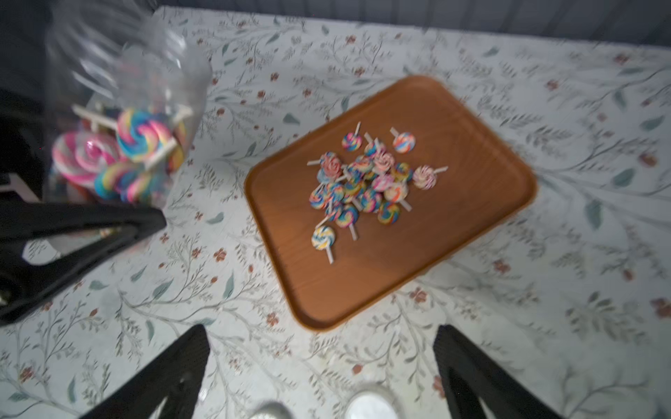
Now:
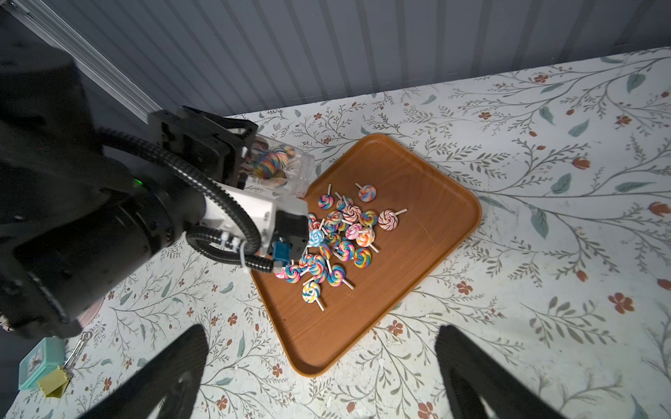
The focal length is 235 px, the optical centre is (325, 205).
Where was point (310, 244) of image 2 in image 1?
[327, 186]
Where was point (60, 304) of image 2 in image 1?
moved
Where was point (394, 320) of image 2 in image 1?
[418, 286]
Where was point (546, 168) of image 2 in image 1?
[610, 158]
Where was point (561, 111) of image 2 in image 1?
[636, 100]
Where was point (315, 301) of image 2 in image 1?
[325, 250]
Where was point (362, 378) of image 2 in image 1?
[374, 341]
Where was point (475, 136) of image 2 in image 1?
[537, 105]
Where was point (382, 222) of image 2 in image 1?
[417, 179]
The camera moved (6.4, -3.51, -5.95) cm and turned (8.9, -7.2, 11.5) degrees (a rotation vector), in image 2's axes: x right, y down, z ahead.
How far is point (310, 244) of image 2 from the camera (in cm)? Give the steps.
In image 1: (327, 186)
Lens distortion: small
With the camera's turn undone = (327, 186) rotated by (-8.9, 7.2, -11.5) degrees = (356, 219)
Parallax in x = 356 - 310 = 46 px
Pixels from centre = 356 - 325 = 31 px
Depth = (focal length × move right - pixels from centre × move ahead) / parallax = (235 × 6.4 - 31 × (-5.95)) / 46 = (1504 - (-184.45)) / 46 = 1688.45 / 46 = 36.7 cm
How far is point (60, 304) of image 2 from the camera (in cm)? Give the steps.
In image 1: it moved, so can't triangulate
Depth by eye ≈ 10.8 cm
